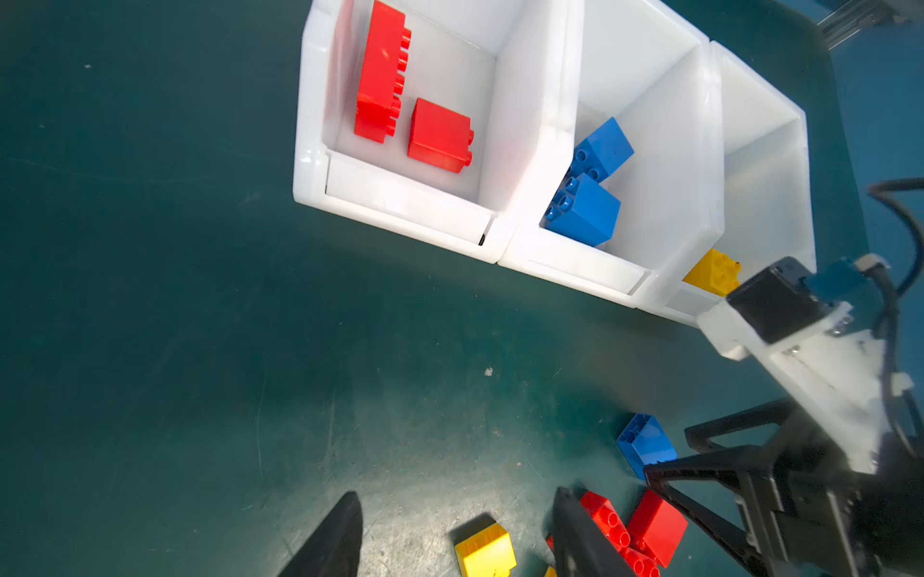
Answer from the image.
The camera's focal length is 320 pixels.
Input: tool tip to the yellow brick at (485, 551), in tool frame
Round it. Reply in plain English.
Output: The fingertips need to go 0.02 metres right, 0.12 metres down and 0.04 metres forward.
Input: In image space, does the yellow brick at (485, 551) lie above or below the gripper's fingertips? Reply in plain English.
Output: In the picture, the yellow brick at (485, 551) is below the gripper's fingertips.
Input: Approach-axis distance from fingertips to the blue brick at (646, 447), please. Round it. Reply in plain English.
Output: The blue brick at (646, 447): 0.10 metres.
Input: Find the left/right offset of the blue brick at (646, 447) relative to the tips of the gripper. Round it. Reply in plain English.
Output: Roughly 0.14 metres right for the blue brick at (646, 447).
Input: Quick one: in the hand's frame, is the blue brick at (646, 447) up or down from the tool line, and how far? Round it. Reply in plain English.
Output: The up/down offset of the blue brick at (646, 447) from the tool axis, in the tool frame, is 0.11 metres down.
